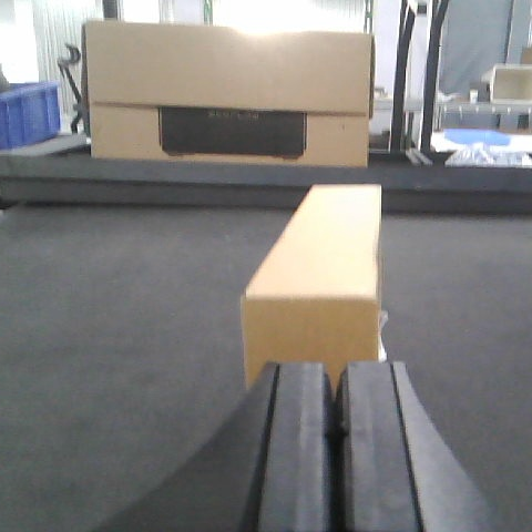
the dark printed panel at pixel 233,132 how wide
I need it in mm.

Close to 74 mm.

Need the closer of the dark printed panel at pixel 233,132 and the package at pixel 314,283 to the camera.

The package is closest.

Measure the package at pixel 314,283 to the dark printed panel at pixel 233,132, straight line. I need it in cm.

74.9 cm or so.

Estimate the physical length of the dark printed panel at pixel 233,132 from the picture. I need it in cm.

That's around 24.5 cm.

